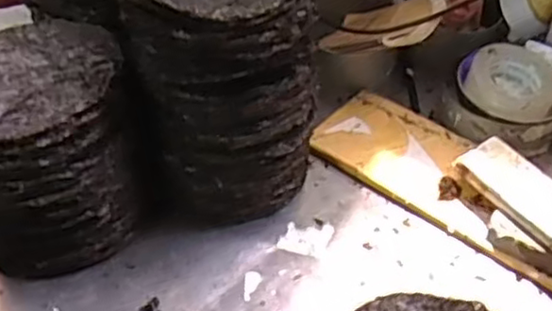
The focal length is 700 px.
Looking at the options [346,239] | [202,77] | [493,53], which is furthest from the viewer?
[493,53]

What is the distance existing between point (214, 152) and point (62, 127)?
158mm

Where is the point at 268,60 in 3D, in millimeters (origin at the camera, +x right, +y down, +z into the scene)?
(-7, -94, 693)

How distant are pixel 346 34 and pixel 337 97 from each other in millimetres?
92

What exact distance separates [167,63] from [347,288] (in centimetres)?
31.8

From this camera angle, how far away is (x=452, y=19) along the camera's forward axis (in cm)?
100.3

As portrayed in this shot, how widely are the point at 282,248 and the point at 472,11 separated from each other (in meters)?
0.457

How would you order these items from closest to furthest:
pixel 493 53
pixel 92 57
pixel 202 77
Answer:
pixel 202 77
pixel 92 57
pixel 493 53

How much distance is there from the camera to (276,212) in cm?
86.1

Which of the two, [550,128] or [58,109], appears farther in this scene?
[550,128]

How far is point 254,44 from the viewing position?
670 millimetres

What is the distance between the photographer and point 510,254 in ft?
2.617

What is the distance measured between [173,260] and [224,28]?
0.302 metres

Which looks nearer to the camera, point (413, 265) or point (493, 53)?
point (413, 265)

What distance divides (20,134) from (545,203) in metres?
0.565

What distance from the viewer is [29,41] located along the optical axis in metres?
0.789

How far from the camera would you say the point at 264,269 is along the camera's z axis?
0.804 meters

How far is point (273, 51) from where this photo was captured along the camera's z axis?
2.261 ft

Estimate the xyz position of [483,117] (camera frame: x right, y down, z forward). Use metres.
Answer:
(0.274, -0.050, 0.909)

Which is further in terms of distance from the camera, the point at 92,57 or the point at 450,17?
the point at 450,17

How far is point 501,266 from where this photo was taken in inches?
31.35

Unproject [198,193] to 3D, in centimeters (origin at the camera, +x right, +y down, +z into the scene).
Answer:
(-8.7, 4.2, 80.1)

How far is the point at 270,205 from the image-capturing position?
84.9 cm
